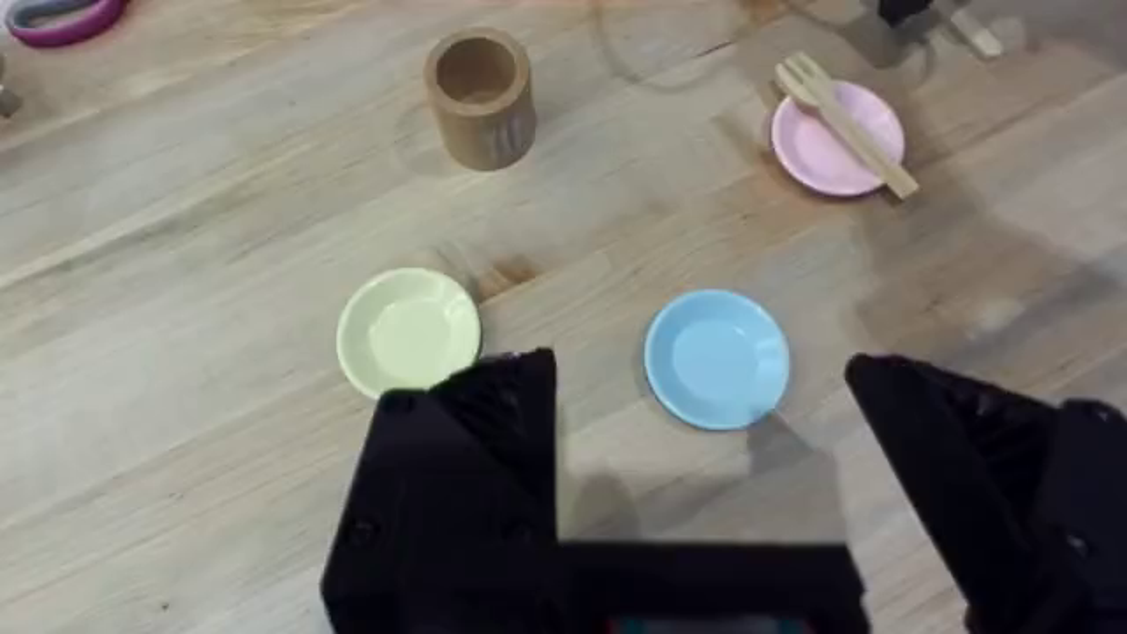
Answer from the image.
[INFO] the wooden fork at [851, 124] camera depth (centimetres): 39
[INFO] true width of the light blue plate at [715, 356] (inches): 3
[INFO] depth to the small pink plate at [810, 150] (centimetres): 40
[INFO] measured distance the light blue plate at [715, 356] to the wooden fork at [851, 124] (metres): 0.17
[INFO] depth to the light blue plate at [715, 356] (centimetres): 36
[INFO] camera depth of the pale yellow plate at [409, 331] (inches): 14
